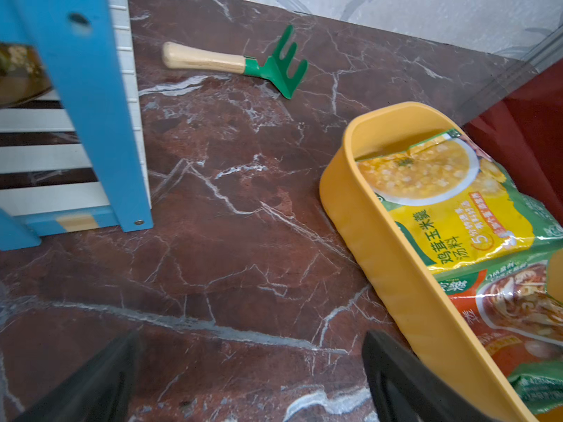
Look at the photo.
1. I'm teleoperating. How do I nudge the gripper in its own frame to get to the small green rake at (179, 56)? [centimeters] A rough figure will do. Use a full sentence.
In the tool frame, the offset from the fingertips to the small green rake at (179, 56) is 7 cm to the left, 11 cm up and 22 cm forward.
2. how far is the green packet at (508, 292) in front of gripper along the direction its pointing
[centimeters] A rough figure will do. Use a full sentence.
To be level with the green packet at (508, 292), the gripper must still advance 10 cm.
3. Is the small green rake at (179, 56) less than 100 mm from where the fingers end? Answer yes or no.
No.
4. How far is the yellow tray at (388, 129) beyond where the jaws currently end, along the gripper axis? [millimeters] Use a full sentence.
Along the tool axis, the yellow tray at (388, 129) sits beyond the tool tip by 191 mm.
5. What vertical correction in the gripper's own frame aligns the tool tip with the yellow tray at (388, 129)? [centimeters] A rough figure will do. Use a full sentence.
The up/down offset of the yellow tray at (388, 129) from the tool axis, in the gripper's frame, is 5 cm up.
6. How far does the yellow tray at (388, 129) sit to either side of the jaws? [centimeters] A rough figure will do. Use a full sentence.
The left-right offset of the yellow tray at (388, 129) with respect to the end effector is 14 cm to the right.
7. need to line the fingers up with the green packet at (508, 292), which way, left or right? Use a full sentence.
From the hand's current position, the green packet at (508, 292) is to the right.
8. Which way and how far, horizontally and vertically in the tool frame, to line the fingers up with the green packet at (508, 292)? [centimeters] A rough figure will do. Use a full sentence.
The alignment correction needed for the green packet at (508, 292) in the tool frame is 24 cm to the right and 8 cm down.
